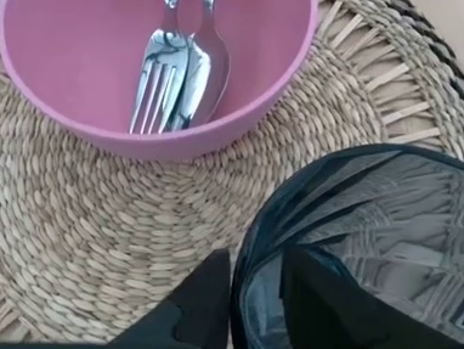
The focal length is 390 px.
Counting only the direction the gripper points, the spoon at (207, 65) is ahead of the jaw tips by 13.9cm.
According to the wrist camera, the fork at (154, 73) sits relative to the claw's center line at 4.2cm up.
In the pointing direction, the distance still to close between the jaws and the fork at (154, 73) is 14.6cm.
In image space, the end effector points at the spoon at (207, 65) after moving up.
The lateral move that lines the hand up with the spoon at (207, 65) is 1.5cm to the left.
The lateral move that lines the hand up with the fork at (154, 73) is 4.6cm to the left.
